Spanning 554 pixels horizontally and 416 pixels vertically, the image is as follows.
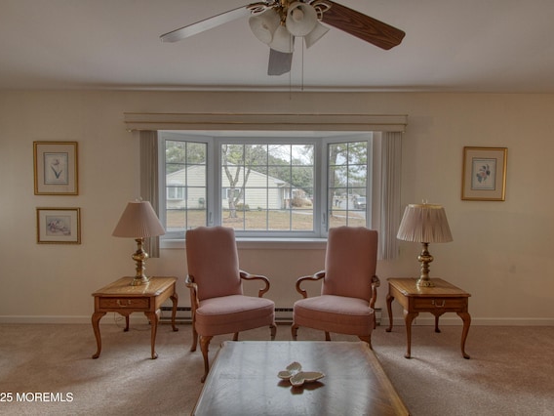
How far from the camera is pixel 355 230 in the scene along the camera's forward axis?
122 inches

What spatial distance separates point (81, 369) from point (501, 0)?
12.4 ft

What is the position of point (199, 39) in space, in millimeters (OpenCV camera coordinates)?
(-549, -1198, 2342)

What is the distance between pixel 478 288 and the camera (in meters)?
3.40

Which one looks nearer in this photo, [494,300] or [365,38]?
[365,38]

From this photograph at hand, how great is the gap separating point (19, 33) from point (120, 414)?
2615 millimetres

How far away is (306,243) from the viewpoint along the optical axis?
351cm

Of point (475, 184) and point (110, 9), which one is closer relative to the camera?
point (110, 9)

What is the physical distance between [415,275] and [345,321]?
130 centimetres

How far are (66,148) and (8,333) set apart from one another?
190 centimetres

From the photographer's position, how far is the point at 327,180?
3881 millimetres

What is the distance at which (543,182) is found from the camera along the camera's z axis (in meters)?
3.32

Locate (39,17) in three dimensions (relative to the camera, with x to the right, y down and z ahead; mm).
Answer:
(-1478, -1190, 2092)

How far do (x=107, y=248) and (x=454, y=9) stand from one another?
11.9 ft

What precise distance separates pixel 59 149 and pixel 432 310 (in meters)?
3.95

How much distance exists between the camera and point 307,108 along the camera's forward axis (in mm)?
3421

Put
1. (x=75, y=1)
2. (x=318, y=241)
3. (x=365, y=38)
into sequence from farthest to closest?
(x=318, y=241), (x=75, y=1), (x=365, y=38)

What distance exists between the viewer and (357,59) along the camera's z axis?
2601mm

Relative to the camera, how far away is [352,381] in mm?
1686

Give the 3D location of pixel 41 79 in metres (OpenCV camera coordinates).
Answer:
(-2.22, -1.21, 3.16)

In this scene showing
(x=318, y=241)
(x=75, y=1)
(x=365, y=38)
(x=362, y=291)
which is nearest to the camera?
(x=365, y=38)

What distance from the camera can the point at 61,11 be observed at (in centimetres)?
202

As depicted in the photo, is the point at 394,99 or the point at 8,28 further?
the point at 394,99
